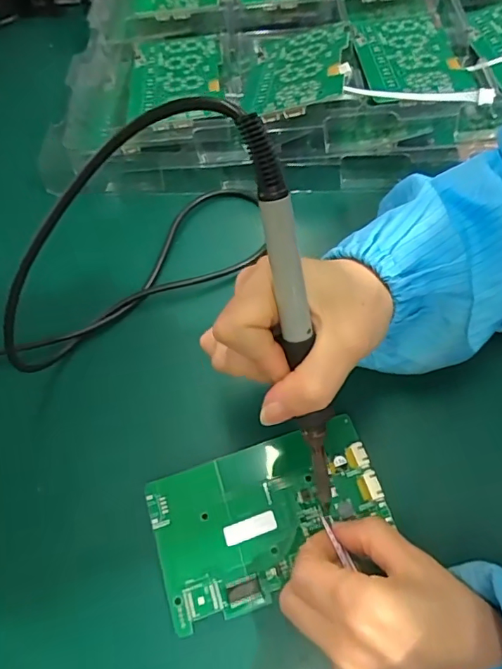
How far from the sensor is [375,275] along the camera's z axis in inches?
9.48

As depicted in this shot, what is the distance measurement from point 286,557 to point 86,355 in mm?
187

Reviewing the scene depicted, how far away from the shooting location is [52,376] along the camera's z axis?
1.106ft

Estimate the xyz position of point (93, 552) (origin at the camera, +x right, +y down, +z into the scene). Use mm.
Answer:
(-91, 126, 289)

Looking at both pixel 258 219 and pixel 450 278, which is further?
pixel 258 219

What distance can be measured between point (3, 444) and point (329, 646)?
0.231m

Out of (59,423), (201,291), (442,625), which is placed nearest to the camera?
(442,625)

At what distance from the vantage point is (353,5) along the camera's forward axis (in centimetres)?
44.7

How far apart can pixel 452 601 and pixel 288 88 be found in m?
0.345

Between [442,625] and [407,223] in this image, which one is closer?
[442,625]

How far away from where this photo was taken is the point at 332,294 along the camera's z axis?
0.221 metres

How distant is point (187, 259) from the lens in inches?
15.07

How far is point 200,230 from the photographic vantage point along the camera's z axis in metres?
0.391

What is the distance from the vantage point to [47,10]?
0.548 metres

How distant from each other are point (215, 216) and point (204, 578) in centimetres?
26.2

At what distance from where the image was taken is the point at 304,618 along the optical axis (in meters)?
0.233

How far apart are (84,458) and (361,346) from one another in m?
0.198

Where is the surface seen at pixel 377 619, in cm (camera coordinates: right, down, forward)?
(5.3, 11.9, 20.6)

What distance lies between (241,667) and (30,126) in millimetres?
460

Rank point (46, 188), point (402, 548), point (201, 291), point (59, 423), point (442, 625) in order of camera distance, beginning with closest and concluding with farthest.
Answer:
point (442, 625) → point (402, 548) → point (59, 423) → point (201, 291) → point (46, 188)

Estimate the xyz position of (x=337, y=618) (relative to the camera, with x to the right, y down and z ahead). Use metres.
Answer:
(0.038, 0.124, 0.217)

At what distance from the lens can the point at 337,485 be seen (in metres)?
0.289

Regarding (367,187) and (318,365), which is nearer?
(318,365)
